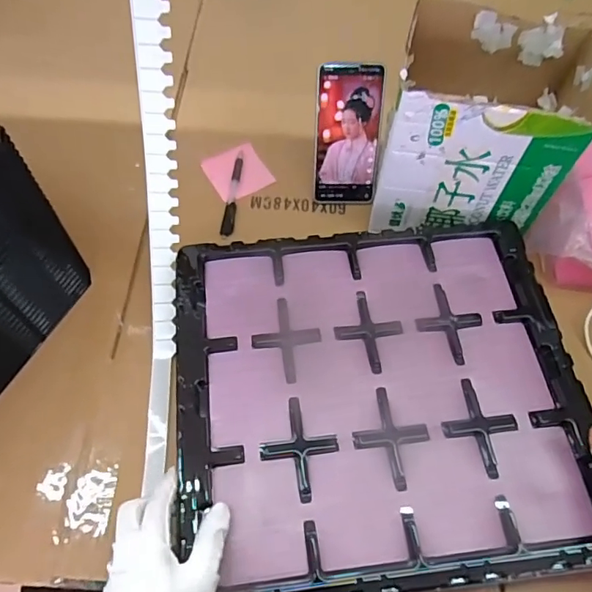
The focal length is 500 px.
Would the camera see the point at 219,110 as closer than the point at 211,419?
No

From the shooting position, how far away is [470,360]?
19.04 inches

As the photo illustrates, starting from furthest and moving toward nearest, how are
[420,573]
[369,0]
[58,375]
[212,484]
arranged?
[369,0] → [58,375] → [212,484] → [420,573]

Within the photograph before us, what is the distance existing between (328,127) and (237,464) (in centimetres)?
39.1

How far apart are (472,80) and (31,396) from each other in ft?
1.931

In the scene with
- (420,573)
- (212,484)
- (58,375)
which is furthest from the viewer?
(58,375)

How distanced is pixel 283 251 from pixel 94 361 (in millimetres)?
235

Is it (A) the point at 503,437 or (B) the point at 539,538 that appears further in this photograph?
(A) the point at 503,437

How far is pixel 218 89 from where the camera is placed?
2.748 ft

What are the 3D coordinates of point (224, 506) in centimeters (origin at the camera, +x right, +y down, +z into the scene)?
(-5.8, 17.0, 40.6)

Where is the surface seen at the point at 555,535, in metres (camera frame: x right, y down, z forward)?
(0.211, 0.195, 0.409)

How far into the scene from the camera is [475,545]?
40.8cm

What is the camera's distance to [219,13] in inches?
31.63

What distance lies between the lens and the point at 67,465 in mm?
489

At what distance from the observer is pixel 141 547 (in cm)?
37.5

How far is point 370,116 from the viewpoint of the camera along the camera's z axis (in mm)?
588

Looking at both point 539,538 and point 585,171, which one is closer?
point 539,538

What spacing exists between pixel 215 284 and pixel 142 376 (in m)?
0.125

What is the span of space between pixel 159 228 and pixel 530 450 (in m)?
0.418

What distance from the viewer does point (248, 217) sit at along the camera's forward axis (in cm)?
63.8

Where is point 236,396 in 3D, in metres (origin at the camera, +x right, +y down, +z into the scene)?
(-0.056, 0.094, 0.468)

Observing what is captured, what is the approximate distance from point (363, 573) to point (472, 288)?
11.47 inches

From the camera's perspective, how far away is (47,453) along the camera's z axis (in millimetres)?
495
